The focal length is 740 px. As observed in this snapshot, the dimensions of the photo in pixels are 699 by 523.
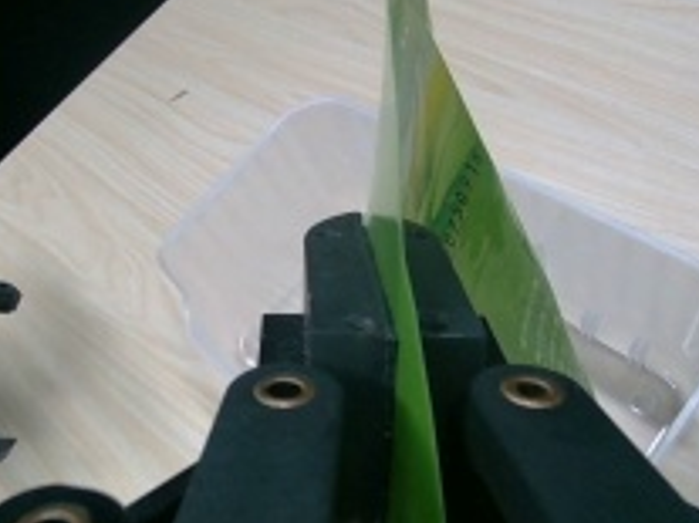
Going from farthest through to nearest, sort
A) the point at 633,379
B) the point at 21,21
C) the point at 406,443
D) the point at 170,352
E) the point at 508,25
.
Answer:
the point at 21,21, the point at 508,25, the point at 170,352, the point at 633,379, the point at 406,443

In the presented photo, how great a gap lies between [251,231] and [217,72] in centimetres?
22.1

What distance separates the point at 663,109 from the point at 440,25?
170 millimetres

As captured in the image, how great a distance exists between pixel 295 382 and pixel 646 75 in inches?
17.07

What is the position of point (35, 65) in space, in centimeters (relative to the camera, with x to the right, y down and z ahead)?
(-48.3, -30.1, 108.2)

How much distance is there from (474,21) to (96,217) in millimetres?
307

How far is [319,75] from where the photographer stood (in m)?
0.534

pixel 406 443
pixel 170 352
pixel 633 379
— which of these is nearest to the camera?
pixel 406 443

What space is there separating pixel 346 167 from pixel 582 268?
14.8 cm

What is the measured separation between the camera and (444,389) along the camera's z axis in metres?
0.083

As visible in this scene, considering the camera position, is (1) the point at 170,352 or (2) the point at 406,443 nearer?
(2) the point at 406,443

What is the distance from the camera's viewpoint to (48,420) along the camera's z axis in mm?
444

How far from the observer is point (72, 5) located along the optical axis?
108.7cm

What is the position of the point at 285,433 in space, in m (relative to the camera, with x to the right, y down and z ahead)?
(-0.006, 0.015, 0.066)

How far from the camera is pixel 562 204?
0.311 metres

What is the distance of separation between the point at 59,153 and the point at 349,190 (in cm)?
28.2

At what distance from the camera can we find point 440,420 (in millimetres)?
84

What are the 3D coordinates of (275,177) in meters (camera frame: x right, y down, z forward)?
(-0.041, -0.046, 0.399)

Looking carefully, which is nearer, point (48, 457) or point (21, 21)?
point (48, 457)

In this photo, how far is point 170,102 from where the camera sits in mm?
570

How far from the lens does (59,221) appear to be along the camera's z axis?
1.767 feet

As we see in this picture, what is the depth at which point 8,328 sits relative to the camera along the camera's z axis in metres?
0.497

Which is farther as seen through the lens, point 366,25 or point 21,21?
point 21,21
